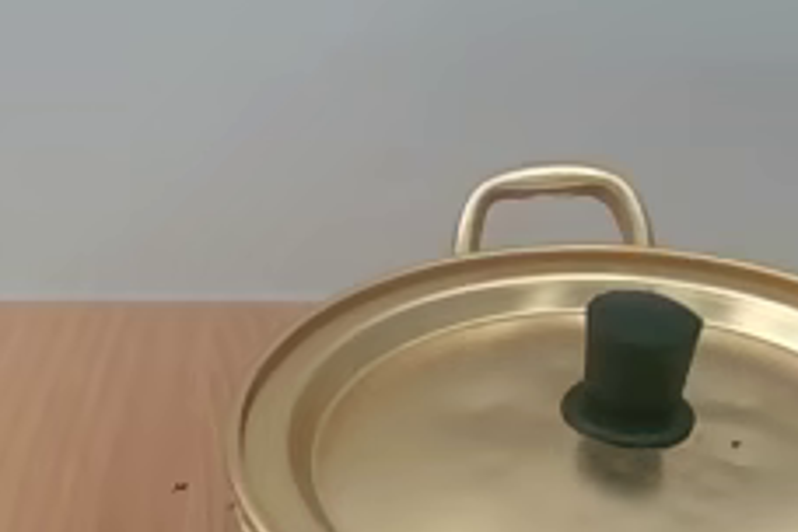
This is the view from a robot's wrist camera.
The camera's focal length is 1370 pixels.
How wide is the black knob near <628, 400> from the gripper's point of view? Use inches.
The black knob near <628, 400> is roughly 0.8 inches across.
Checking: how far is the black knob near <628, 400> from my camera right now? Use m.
The depth of the black knob near <628, 400> is 0.280 meters.
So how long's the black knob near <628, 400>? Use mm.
A ruler laid along the black knob near <628, 400> would read about 32 millimeters.
